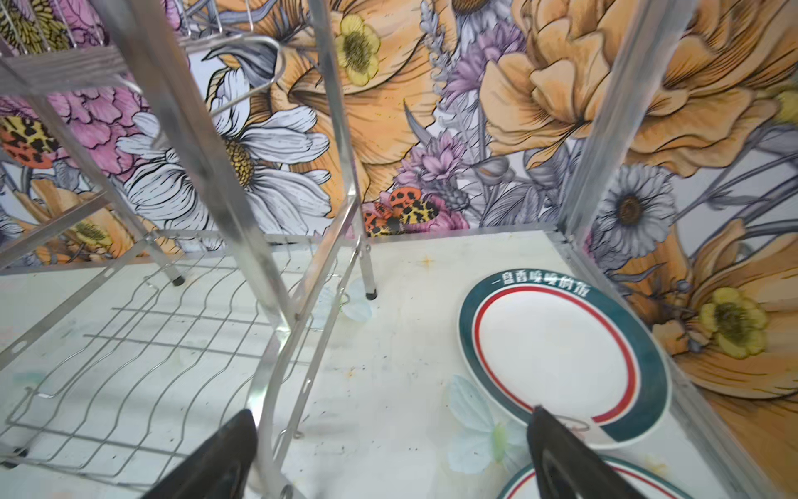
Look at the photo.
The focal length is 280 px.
Relative move from jaws to the rack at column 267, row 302 in cm? Return JSON. Use signs: + is right and up and forward.
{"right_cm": -6.8, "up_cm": 0.1, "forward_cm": 6.3}
Checking alignment with the teal-rimmed plate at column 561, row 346: does the arm go left or right? Return JSON.
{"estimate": "right"}
What is the forward (approach-axis) distance from the jaw tips to the teal-rimmed plate in cm? Return JSON.
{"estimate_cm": 18.6}
